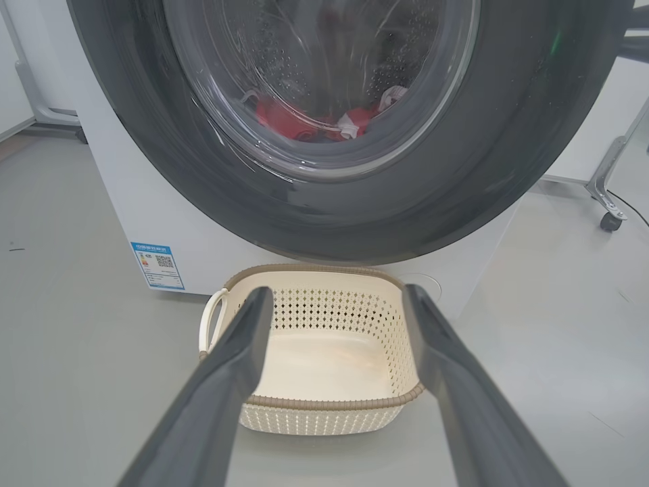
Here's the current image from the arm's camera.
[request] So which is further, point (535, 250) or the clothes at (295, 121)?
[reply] Point (535, 250)
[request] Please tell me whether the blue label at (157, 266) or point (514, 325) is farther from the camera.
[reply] Point (514, 325)
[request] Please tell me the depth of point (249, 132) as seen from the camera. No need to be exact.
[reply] Roughly 41 cm
